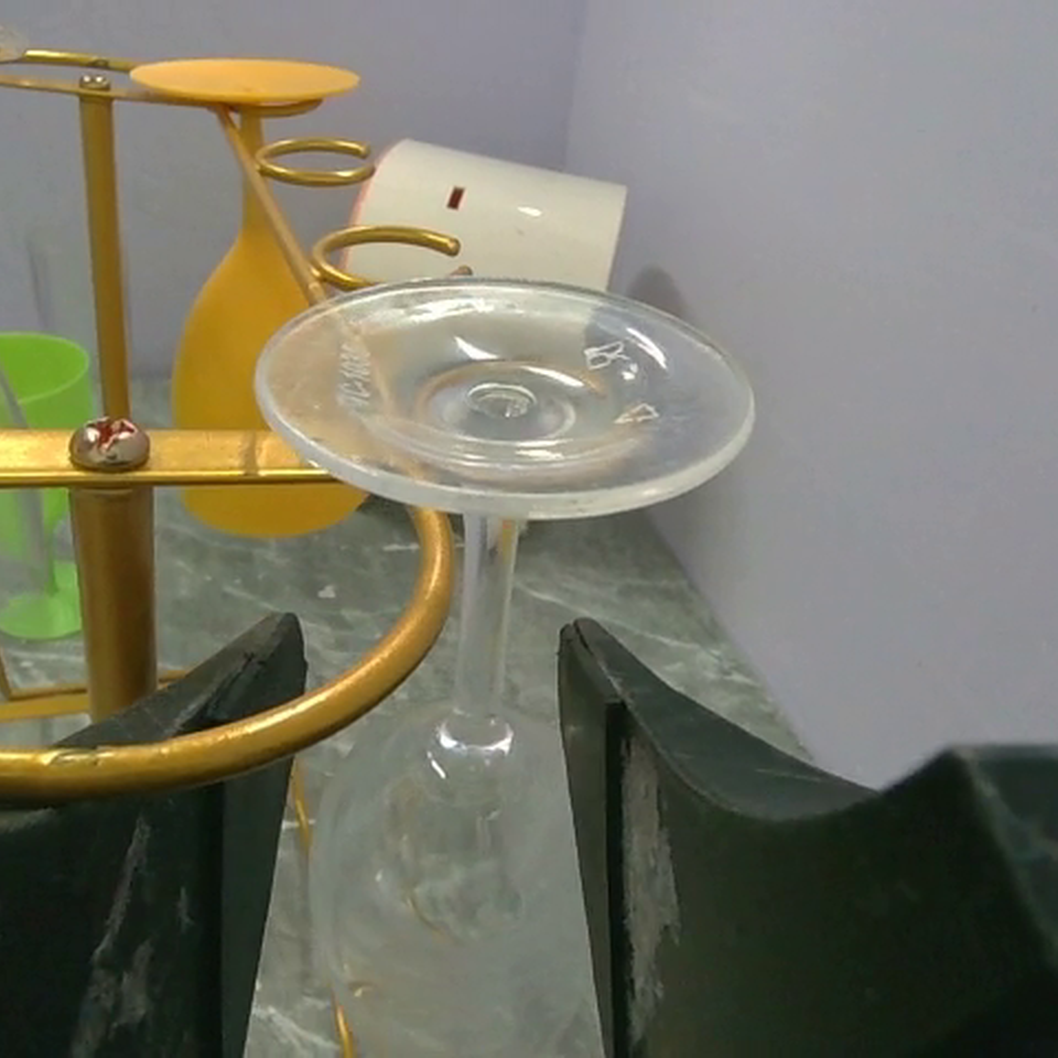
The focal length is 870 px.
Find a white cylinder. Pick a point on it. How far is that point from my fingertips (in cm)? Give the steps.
Where the fingertips would meet: at (448, 621), depth ~ 14.9 cm
White cylinder: at (525, 221), depth ~ 55.2 cm
Forward = object depth - fingertip depth = 55.2 - 14.9 = 40.3 cm
Right of the fingertips ~ 4.1 cm
Down from the fingertips ~ -20.9 cm
Distance = sqrt(forward**2 + right**2 + down**2) = sqrt(40.3**2 + 4.1**2 + (-20.9)**2) = 45.6 cm
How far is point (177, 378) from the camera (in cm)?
34.9
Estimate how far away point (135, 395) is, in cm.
77.9
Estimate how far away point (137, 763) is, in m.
0.070
